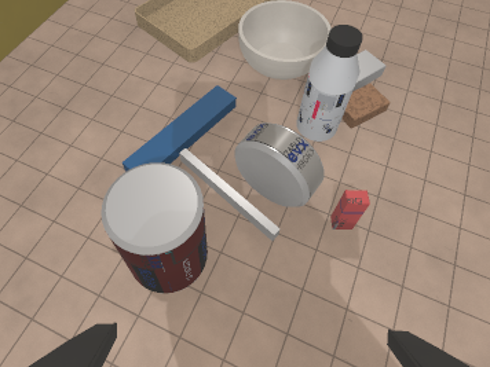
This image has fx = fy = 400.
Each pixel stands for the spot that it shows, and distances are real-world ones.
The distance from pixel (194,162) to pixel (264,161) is 8.9 centimeters.
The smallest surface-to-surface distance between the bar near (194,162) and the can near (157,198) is 4.2 centimeters.
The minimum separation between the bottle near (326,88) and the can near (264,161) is 5.9 centimeters.
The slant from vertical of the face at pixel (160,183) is 90 deg.
